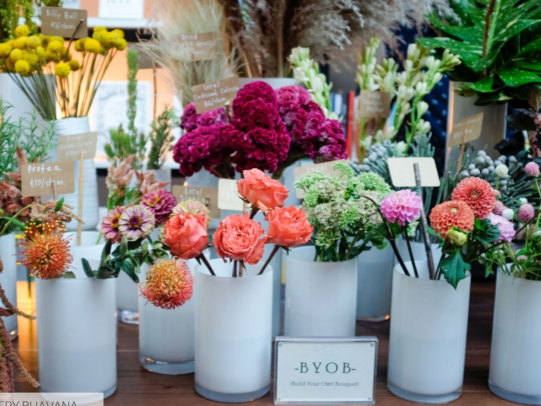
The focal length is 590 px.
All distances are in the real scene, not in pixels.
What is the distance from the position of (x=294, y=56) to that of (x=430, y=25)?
353mm

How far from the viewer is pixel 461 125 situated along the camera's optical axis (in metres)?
1.11

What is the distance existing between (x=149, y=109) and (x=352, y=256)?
1984 millimetres

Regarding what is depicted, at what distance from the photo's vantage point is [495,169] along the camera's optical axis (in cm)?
103

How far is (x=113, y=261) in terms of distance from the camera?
763mm

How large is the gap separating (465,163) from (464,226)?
16.4 inches

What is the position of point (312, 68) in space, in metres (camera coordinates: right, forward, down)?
(0.10, 1.35, -0.31)

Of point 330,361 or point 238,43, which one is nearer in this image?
point 330,361

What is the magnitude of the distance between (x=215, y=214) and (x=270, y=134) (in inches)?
7.5

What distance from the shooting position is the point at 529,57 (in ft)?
3.94

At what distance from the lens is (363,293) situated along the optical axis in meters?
1.11

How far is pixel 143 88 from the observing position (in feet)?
8.70

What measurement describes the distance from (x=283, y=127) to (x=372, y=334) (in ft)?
1.30

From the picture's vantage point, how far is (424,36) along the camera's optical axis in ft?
5.79

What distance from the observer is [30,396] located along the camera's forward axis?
78cm

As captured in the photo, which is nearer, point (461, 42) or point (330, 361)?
point (330, 361)

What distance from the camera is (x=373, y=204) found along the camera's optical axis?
0.85 meters

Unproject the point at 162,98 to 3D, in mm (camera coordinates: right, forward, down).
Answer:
(-496, 2706, -479)

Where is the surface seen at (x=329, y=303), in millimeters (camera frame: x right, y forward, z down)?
(91, 908, 154)

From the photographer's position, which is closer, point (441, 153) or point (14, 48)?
point (14, 48)

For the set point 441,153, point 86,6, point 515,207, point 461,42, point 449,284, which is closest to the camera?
point 449,284

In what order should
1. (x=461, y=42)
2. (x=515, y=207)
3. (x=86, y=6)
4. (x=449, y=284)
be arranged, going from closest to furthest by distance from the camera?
(x=449, y=284) → (x=515, y=207) → (x=461, y=42) → (x=86, y=6)

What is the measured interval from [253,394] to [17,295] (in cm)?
59
